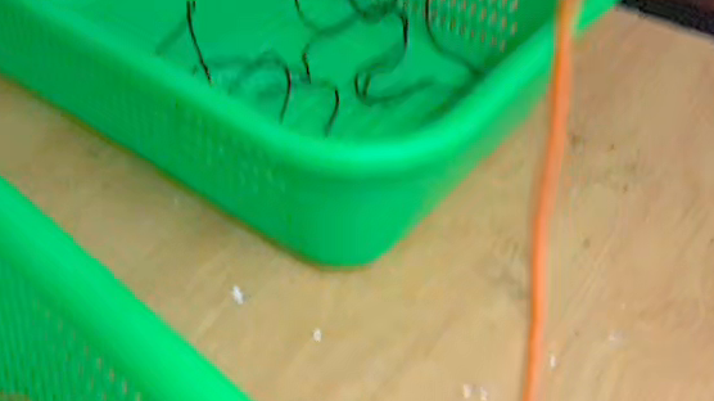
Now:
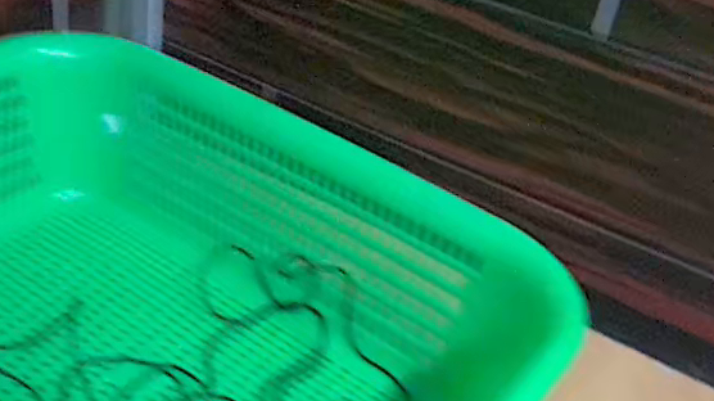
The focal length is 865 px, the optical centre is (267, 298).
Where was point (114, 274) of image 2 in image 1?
[219, 2]
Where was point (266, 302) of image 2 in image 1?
[352, 12]
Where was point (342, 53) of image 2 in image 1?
out of view
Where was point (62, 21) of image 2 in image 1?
out of view
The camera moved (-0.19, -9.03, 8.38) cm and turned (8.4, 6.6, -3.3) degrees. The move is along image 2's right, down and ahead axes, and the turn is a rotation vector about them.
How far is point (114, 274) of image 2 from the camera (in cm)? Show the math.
In image 1: (219, 2)
Lens distortion: small, but non-square pixels can throw off triangulation
Depth by eye ≈ 51.1 cm
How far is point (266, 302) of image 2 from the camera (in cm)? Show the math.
In image 1: (352, 12)
Lens distortion: small, but non-square pixels can throw off triangulation
Depth by eye ≈ 50.5 cm
